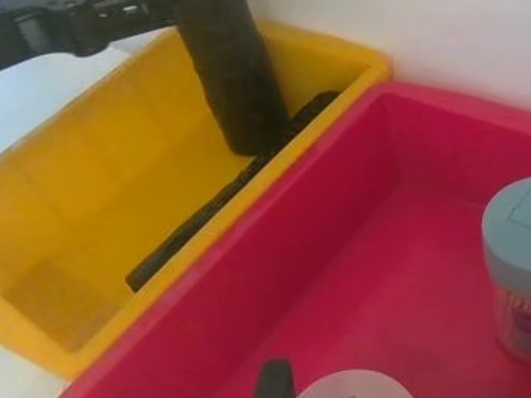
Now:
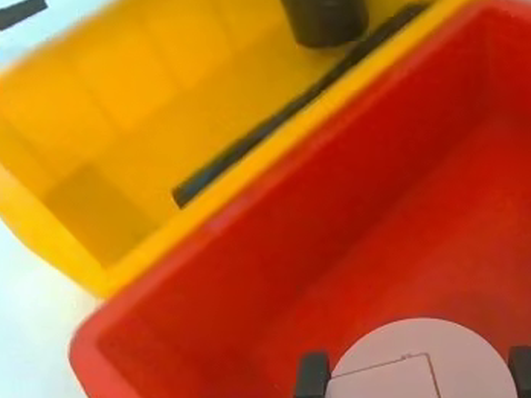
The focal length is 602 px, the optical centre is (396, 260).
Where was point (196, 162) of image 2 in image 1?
[145, 247]
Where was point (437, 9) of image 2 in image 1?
[342, 98]
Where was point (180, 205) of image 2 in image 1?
[135, 289]
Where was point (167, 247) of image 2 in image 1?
[126, 327]
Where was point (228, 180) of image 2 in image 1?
[174, 263]
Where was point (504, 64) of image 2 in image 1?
[405, 138]
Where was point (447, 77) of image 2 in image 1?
[357, 153]
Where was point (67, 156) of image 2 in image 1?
[24, 254]
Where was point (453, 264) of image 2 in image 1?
[380, 313]
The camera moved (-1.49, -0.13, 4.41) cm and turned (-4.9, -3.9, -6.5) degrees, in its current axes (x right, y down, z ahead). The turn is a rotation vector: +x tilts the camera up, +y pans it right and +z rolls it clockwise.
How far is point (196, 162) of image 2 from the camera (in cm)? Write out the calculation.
Same point in image 1: (145, 247)
Lens distortion: small
Corrected for the turn = (145, 247) rotated by (4.9, 3.9, 6.5) degrees = (196, 171)
Parallax in y = 171 - 162 = 9 px, too small to triangulate
Depth ≈ 35.5 cm
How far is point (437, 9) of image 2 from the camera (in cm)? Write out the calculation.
Same point in image 1: (342, 98)
Lens distortion: small
Corrected for the turn = (342, 98) rotated by (4.9, 3.9, 6.5) degrees = (404, 39)
Parallax in x = 404 - 437 = -33 px
Pixels from centre = 404 - 396 = 8 px
Depth = (focal length × move right - pixels from centre × move ahead) / parallax = (602 × (-1.49) - 8 × 4.41) / (-33) = (-896.98 - 35.28) / (-33) = -932.26 / (-33) = 28.3 cm
